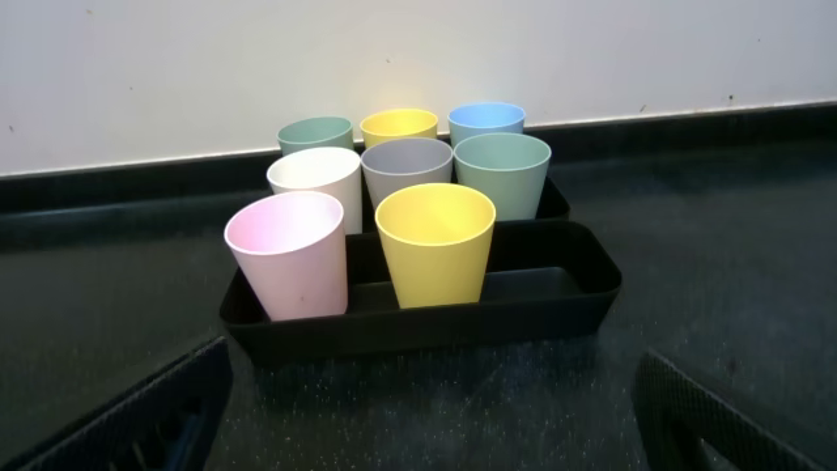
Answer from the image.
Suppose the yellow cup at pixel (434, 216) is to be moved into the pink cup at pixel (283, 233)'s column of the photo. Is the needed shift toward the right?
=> No
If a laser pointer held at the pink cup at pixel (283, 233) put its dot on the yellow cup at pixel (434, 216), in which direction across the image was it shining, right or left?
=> Right
